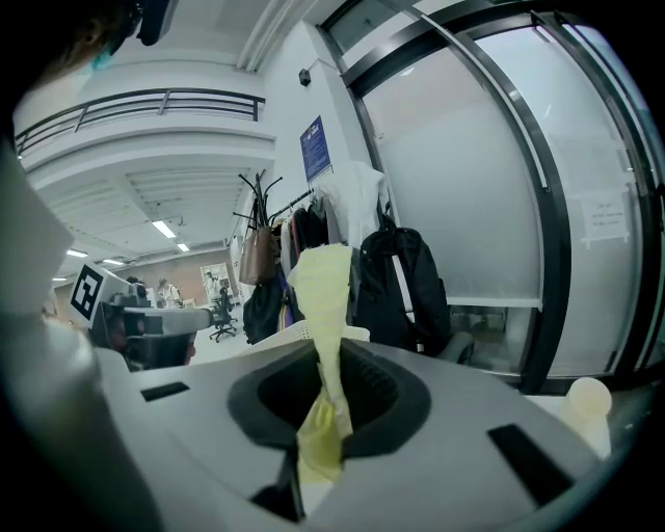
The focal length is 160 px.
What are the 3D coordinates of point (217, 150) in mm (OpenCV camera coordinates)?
(-1162, -1170, 1183)

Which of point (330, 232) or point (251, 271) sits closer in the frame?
point (330, 232)

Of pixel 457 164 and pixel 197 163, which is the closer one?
pixel 457 164

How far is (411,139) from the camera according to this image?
822 mm

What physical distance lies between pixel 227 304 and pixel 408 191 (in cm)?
441.4

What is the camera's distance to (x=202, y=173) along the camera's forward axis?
1649 mm

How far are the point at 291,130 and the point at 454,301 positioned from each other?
194.8cm

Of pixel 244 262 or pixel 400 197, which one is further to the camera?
pixel 400 197

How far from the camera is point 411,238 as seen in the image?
0.542 meters

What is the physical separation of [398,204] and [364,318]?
2.834 ft

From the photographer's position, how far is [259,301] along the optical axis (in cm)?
80.9

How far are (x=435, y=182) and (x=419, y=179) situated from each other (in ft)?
0.368

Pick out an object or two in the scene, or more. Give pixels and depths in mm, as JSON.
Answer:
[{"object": "towel", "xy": [324, 302], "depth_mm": 102}]

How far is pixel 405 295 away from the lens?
0.509 metres

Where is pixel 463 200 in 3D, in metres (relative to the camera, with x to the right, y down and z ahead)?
(0.753, -0.368, 0.702)

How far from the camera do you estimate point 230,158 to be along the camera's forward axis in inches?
52.09

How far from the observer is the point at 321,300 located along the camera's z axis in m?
0.102

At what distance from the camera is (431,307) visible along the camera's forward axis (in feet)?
1.423
